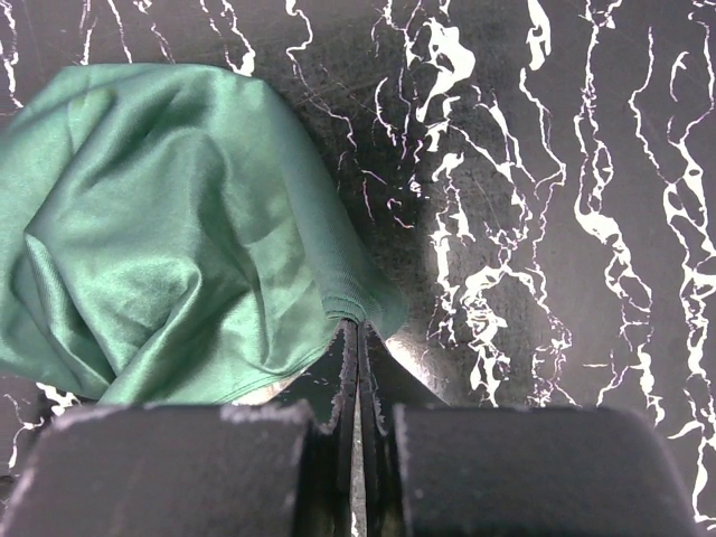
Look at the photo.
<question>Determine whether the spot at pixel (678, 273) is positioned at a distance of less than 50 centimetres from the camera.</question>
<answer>yes</answer>
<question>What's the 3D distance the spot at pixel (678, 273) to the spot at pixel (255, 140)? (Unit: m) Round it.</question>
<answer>approximately 0.28 metres</answer>
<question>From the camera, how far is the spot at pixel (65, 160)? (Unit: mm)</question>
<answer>approximately 235 millimetres</answer>
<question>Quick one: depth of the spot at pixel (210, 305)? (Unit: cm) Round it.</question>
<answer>approximately 24 centimetres</answer>
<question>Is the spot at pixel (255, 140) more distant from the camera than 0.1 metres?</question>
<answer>yes</answer>
